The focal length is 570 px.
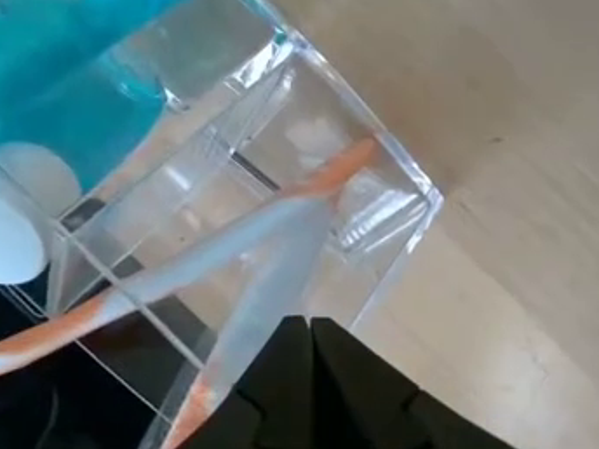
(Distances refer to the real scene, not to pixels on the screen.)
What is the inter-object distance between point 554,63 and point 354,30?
0.140 feet

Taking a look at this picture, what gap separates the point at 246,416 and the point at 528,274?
0.337ft

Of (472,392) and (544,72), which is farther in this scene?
(472,392)

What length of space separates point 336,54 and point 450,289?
7.5 centimetres

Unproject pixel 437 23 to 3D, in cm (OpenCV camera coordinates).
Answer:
(2.8, -4.0, 11.7)

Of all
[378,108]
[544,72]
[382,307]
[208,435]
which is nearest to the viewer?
[208,435]

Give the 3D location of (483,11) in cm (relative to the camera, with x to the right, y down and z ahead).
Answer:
(3.4, -4.0, 11.0)

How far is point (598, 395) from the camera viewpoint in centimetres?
16.0

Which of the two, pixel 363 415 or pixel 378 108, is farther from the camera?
pixel 378 108

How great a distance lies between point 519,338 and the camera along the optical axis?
16.3 centimetres

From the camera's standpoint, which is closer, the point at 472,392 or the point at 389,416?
the point at 389,416

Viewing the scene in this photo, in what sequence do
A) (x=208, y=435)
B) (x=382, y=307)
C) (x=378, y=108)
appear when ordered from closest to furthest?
(x=208, y=435) → (x=378, y=108) → (x=382, y=307)

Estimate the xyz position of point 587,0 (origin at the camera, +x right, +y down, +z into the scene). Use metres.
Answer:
(0.048, -0.037, 0.099)

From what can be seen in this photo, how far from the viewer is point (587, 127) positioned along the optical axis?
0.113 metres

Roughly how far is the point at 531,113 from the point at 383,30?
35 mm

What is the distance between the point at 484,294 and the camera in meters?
0.160

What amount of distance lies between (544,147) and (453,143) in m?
0.020

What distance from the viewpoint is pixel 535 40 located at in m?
0.108

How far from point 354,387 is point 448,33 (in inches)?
2.99

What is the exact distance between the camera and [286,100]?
0.511 ft

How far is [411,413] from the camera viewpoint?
0.224 ft

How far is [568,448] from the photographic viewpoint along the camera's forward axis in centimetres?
18.4

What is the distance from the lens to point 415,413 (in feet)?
0.224
